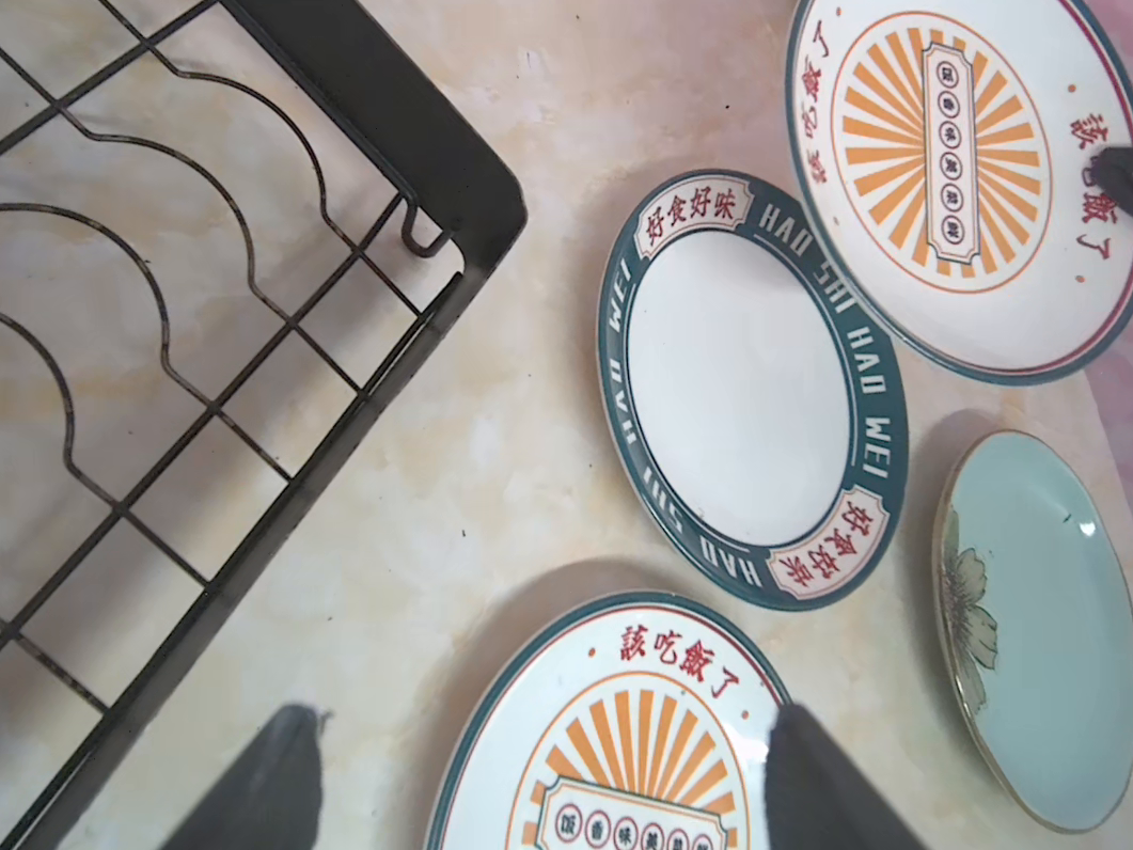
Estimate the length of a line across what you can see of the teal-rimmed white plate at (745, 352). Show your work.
Physical span ≈ 19.9 cm
Opposite edges: (629, 216), (869, 571)
Span in pixels = √((869 - 629)² + (571 - 216)²) = 429 px
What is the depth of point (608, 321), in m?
0.304
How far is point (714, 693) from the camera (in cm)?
29.9
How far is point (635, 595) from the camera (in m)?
0.285
